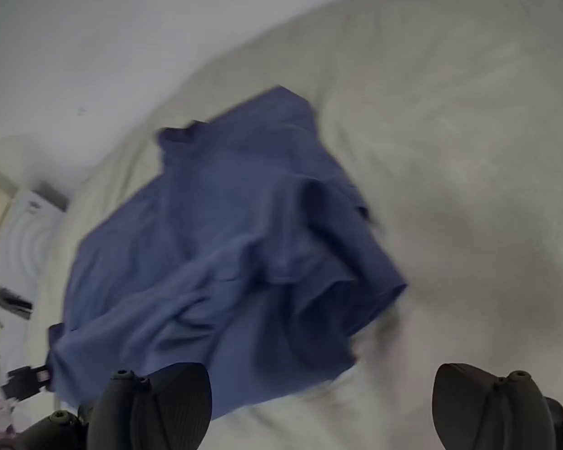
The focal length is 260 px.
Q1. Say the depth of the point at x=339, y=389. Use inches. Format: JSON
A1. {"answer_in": 4.7}

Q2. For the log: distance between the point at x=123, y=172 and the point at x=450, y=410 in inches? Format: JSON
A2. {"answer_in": 27.6}

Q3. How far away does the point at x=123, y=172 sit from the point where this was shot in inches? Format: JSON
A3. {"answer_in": 22.1}

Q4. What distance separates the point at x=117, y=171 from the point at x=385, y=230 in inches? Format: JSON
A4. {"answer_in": 27.8}

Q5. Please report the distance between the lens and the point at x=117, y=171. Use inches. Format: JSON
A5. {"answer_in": 24.2}

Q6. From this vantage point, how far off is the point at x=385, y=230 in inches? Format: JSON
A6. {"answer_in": 6.0}

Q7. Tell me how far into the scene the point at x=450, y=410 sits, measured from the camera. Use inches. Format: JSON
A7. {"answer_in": 2.4}

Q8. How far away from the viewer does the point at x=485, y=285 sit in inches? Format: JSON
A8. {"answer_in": 4.1}

